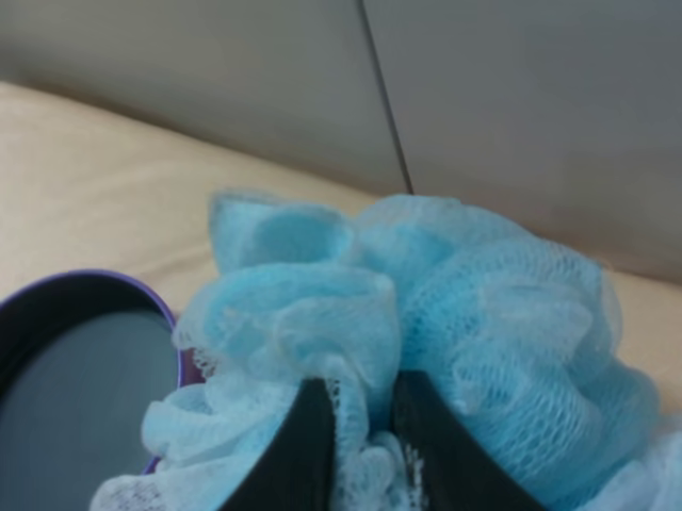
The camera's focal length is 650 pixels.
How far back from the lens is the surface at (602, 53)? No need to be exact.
24 centimeters
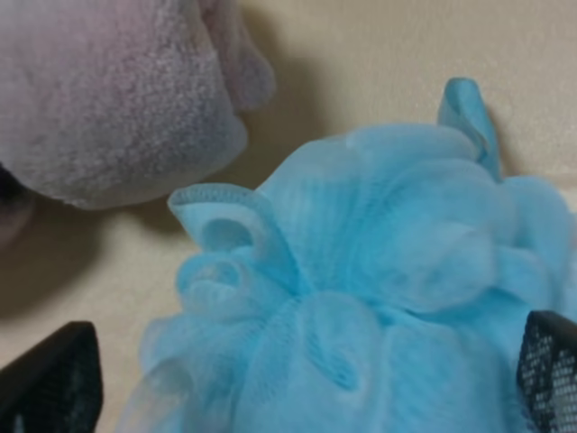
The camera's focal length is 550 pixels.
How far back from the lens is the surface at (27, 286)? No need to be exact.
24 centimeters
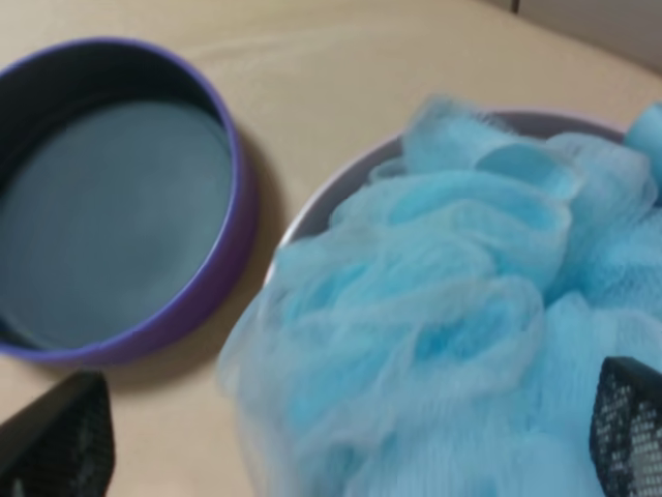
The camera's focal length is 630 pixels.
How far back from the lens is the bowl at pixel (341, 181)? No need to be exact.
20 centimeters
